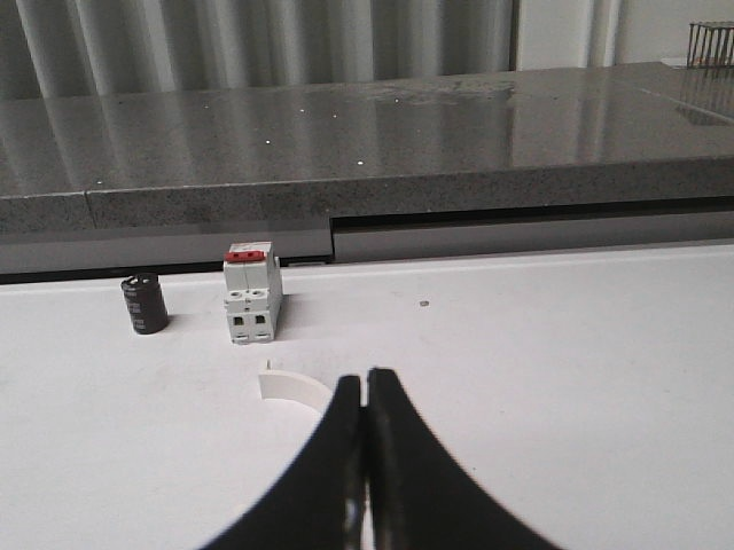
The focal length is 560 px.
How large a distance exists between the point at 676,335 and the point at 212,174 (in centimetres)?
44.1

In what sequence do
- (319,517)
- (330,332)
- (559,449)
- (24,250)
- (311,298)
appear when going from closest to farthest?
1. (319,517)
2. (559,449)
3. (330,332)
4. (311,298)
5. (24,250)

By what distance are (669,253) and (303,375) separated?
0.389 m

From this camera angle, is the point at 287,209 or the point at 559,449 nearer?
the point at 559,449

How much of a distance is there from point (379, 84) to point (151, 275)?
25.38 inches

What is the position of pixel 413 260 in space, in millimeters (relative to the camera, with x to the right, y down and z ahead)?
(52, -1, 590)

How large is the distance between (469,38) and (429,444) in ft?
3.416

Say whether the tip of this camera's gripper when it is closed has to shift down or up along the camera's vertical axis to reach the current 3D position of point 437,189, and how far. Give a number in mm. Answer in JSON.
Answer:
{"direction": "up", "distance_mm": 101}

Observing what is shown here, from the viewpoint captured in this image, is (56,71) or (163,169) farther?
(56,71)

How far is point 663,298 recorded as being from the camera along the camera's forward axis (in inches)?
19.59

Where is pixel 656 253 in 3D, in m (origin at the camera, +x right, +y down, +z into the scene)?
(0.294, -0.008, 0.571)

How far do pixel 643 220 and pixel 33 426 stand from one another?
57.1cm

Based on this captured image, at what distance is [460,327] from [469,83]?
23.95 inches

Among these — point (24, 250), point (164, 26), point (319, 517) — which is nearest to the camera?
point (319, 517)

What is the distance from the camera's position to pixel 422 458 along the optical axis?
0.262ft

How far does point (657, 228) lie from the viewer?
58.7 centimetres

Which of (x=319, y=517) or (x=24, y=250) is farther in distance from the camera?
(x=24, y=250)

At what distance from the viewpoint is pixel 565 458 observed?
1.120 ft

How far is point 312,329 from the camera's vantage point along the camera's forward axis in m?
0.486

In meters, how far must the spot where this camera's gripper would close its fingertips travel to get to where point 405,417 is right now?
0.025

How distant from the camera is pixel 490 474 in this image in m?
0.334

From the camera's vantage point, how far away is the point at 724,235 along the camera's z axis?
0.592m

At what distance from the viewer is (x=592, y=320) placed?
0.473 meters

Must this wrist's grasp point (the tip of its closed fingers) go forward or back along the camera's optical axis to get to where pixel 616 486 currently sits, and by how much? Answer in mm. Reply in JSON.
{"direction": "forward", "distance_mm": 205}

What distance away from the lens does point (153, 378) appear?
438 mm

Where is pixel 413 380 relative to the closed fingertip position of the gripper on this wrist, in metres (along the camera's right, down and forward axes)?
(0.034, 0.056, 0.299)

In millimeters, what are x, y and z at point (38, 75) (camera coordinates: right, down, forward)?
(-578, -332, 1014)
